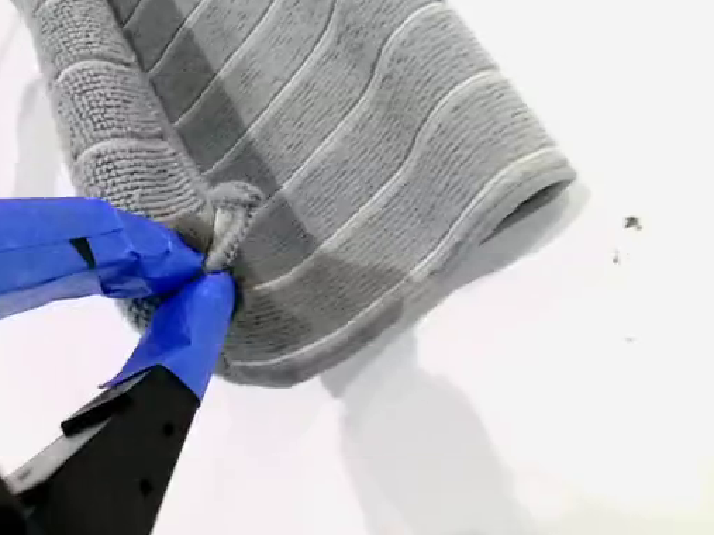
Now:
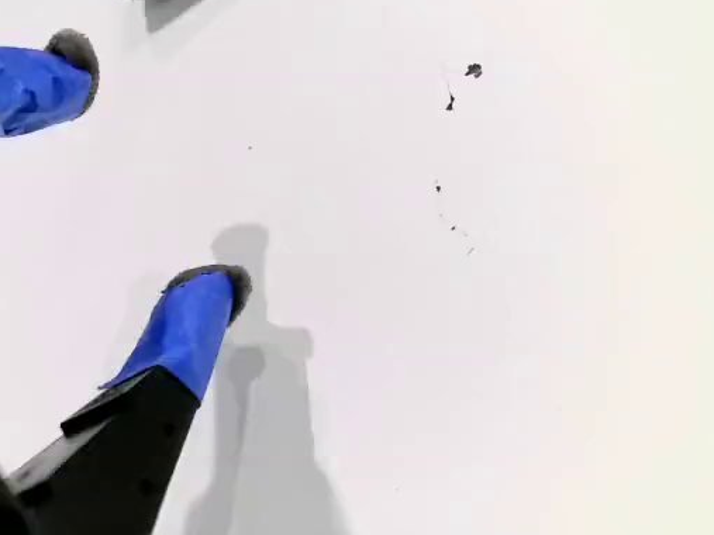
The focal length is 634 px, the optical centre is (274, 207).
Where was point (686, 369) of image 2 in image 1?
out of view
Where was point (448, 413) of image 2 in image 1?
out of view
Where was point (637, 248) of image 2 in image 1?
out of view
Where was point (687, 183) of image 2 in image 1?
out of view
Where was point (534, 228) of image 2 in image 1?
out of view
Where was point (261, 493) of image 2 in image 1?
out of view
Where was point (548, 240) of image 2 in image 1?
out of view
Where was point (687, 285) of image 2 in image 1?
out of view
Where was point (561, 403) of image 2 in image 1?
out of view
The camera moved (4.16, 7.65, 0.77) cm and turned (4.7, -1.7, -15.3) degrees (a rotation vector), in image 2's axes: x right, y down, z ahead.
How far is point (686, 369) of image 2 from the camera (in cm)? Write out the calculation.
Match in image 1: out of view, so can't triangulate
Depth ~ 10.7 cm
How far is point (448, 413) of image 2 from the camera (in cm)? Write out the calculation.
Match in image 1: out of view, so can't triangulate
Depth ~ 12.9 cm
